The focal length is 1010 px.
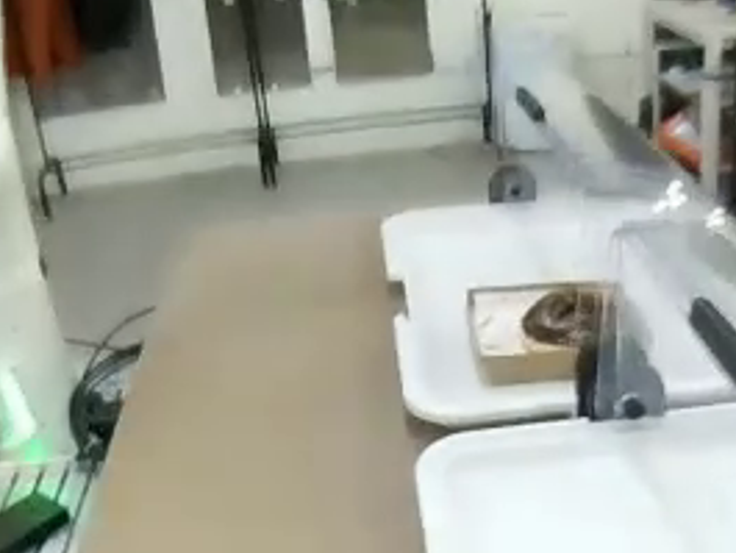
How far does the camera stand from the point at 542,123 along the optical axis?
837 mm

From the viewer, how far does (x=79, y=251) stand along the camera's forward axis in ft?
11.81

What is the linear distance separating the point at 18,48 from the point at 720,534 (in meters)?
3.81

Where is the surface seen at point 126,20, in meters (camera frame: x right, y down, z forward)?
(-0.998, -1.077, 4.037)

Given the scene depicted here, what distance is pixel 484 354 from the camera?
805 millimetres

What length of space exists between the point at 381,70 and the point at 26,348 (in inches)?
131.97

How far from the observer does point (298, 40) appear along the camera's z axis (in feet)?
13.73

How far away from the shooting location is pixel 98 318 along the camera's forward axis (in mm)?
3029

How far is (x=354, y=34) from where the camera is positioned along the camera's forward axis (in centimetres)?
417.8

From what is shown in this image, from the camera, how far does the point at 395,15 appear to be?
415.8 cm

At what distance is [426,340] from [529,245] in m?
0.23

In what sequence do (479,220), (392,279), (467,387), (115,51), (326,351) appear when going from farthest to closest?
(115,51)
(479,220)
(392,279)
(326,351)
(467,387)

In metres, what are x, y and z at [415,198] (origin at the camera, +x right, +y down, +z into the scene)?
(0.173, -0.290, 3.734)

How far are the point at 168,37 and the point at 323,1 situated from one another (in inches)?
26.11

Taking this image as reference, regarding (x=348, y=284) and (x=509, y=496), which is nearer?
(x=509, y=496)

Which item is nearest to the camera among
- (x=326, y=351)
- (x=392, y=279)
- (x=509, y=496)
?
(x=509, y=496)

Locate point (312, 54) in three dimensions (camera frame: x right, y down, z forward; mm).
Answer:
(-237, -945, 4211)

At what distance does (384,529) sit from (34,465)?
1.759 ft

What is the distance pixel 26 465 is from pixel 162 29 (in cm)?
336.0

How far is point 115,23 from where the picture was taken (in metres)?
4.03

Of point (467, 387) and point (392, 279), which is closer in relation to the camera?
point (467, 387)

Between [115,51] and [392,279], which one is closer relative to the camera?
[392,279]

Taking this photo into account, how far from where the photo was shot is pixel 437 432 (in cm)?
75.4
